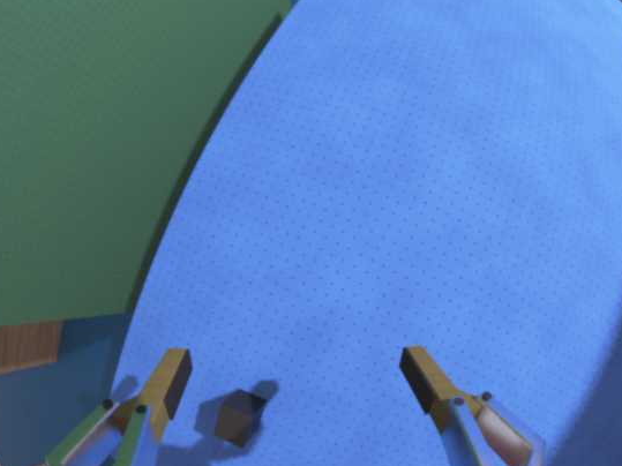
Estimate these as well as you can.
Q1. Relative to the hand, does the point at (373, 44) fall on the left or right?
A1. Right

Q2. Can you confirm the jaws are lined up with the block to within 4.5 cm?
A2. Nope

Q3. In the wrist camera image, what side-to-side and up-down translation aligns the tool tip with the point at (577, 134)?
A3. 30.7 cm to the right and 16.7 cm up

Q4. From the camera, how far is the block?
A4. 22.8 cm

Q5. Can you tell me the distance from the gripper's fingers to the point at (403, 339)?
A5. 13.3 cm

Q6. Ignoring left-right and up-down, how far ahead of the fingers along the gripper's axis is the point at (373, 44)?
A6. 18.7 cm

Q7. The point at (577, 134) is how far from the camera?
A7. 17.8 cm

